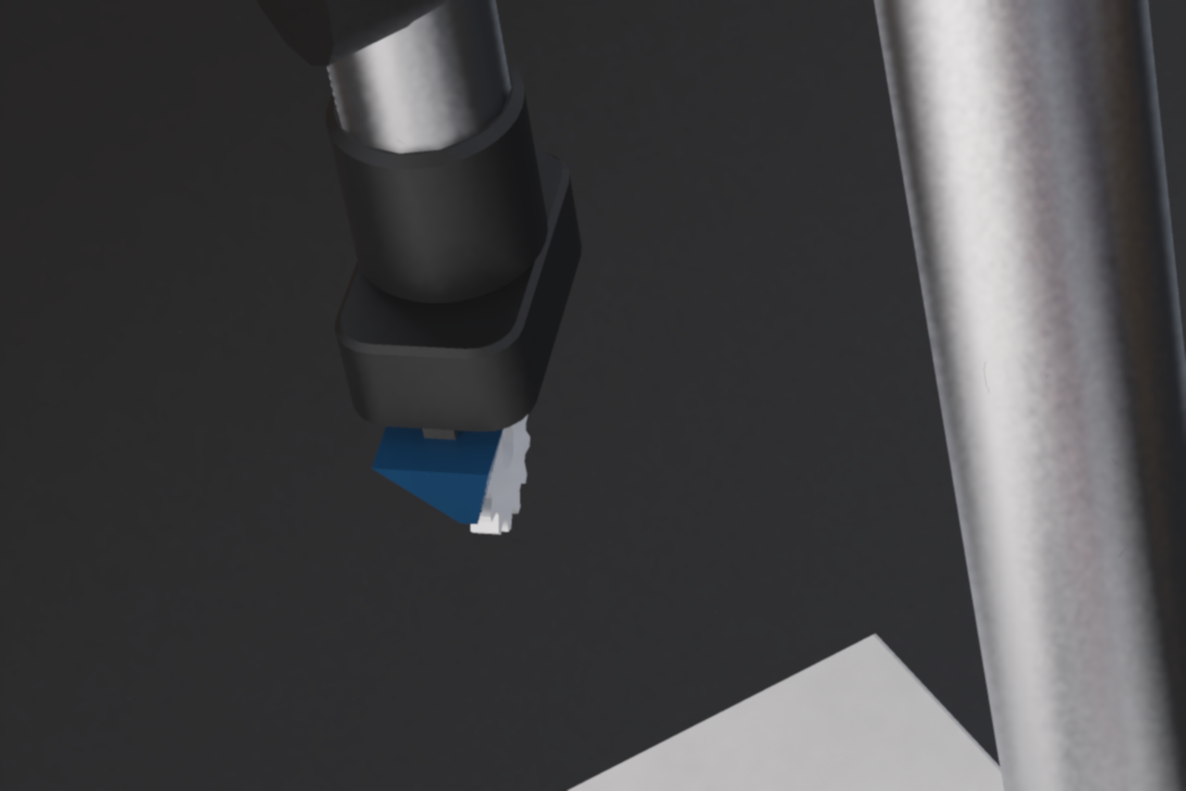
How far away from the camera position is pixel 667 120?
2850 millimetres

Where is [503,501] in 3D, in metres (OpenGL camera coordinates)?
(-0.029, -0.035, -1.072)

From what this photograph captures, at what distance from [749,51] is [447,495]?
1925 millimetres

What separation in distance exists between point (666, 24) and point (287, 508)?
67.3 centimetres

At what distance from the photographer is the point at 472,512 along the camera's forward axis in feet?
3.40

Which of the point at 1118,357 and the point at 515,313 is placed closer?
the point at 1118,357

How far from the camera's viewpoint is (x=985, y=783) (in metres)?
1.09

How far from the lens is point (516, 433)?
42.66 inches

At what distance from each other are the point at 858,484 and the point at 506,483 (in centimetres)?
138.3

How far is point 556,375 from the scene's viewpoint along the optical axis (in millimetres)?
2606

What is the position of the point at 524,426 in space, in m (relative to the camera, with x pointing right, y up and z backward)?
(-0.023, -0.010, -1.094)

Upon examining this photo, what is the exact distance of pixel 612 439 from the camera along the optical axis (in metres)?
2.53

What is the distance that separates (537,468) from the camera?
8.274 ft

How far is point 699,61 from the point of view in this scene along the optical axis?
2.91 metres

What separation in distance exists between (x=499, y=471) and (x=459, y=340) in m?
0.09

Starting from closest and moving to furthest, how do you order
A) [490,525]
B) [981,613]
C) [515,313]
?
[981,613]
[515,313]
[490,525]

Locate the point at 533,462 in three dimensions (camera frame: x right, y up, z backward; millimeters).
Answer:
(-46, -52, -2528)

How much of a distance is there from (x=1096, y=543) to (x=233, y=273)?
2155mm

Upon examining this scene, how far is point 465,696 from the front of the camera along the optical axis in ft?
7.68

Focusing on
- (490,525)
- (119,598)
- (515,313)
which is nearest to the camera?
(515,313)

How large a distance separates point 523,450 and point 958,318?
17.63 inches

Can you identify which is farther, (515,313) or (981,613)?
(515,313)
